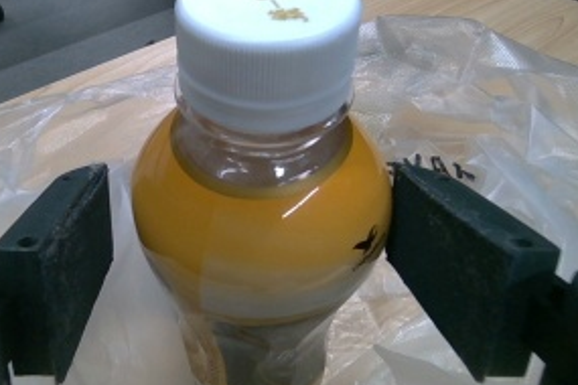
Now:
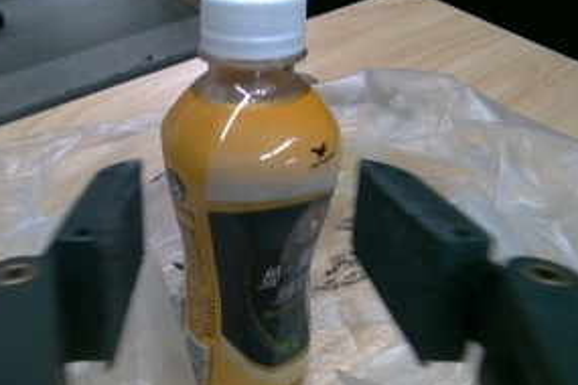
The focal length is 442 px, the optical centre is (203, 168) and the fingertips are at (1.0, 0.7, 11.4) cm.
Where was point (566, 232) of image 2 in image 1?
out of view
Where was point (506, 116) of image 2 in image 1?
[537, 62]
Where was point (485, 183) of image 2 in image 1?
[514, 137]
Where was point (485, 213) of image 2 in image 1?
[515, 170]
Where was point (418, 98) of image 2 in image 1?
[436, 46]
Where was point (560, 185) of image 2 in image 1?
out of view
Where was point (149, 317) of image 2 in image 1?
[141, 293]
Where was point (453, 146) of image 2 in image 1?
[476, 100]
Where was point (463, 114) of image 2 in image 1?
[487, 62]
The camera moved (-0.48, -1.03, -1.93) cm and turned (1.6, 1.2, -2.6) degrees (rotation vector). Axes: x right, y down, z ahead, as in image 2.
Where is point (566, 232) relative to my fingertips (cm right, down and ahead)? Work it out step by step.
In image 1: out of view, so can't triangulate
Depth by eye ≈ 20.3 cm
Right of the camera ≈ 16.9 cm
Down from the camera ≈ 3.0 cm
Offset = (right, down, depth) - fingertips = (16.9, 3.0, 20.3) - (1.0, 0.7, 11.4) = (15.9, 2.3, 8.9) cm
Would closing now pinch that exact spot? no
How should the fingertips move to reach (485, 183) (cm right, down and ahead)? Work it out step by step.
In image 1: (514, 137)
Lens distortion: small
Corrected for the turn = (514, 137) rotated by (-1.6, -1.2, 2.6) degrees = (501, 163)
Disparity in y = 163 - 183 = -20 px
Pixels from centre = 163 - 168 = -5 px
Depth = (focal length · move down - pixels from centre · move ahead) / disparity = (442 · (-1.03) - (-5) · (-1.93)) / (-20) = (-455.26 - 9.65) / (-20) = -464.91 / (-20) = 23.2 cm
Right of the camera ≈ 15.0 cm
Down from the camera ≈ 0.8 cm
Offset = (right, down, depth) - fingertips = (15.0, 0.8, 23.2) - (1.0, 0.7, 11.4) = (14.0, 0.1, 11.8) cm
Would closing now pinch that exact spot? no
